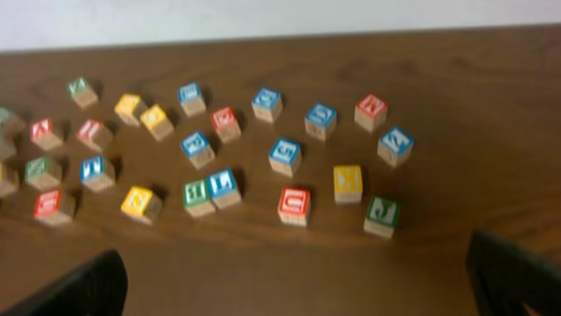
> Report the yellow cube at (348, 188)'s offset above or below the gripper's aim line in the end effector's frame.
12.7 cm down
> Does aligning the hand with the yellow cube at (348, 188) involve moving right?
yes
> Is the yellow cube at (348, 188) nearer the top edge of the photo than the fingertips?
yes
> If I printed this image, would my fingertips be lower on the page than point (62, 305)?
no
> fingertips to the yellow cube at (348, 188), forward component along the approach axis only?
24.5 cm
